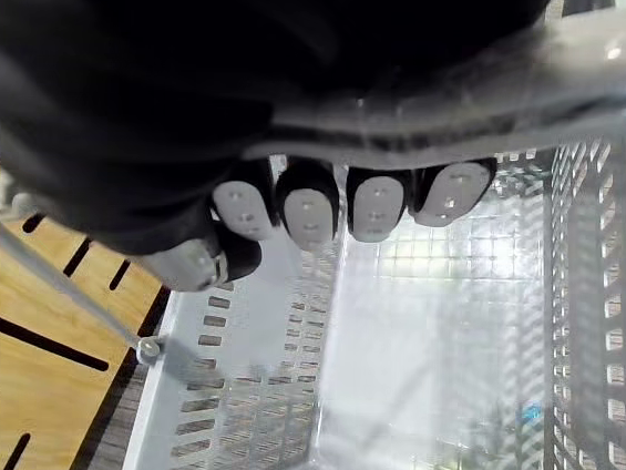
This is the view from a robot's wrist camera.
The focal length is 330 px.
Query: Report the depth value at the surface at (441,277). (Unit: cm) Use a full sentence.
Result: The estimated depth of the surface at (441,277) from the camera is 33.1 cm.
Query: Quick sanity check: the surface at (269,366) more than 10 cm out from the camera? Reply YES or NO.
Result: YES.
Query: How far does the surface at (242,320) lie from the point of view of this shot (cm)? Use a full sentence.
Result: In camera coordinates, the surface at (242,320) has a depth of 25.4 cm.
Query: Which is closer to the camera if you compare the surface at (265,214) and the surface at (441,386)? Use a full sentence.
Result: Of the two, the surface at (265,214) and the surface at (441,386), the one nearest the camera is the surface at (265,214).
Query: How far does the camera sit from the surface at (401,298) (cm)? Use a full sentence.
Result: From the viewpoint of this photo, the surface at (401,298) is 34.0 cm away.
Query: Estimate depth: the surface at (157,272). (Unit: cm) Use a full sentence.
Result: The surface at (157,272) appears at a camera distance of 9.0 cm.
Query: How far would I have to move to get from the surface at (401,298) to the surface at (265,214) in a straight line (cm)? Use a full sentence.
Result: The Euclidean distance from the surface at (401,298) to the surface at (265,214) measures 27.7 cm.
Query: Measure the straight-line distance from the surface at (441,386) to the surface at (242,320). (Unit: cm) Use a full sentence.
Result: The 3D distance between the surface at (441,386) and the surface at (242,320) comes to 19.3 cm.
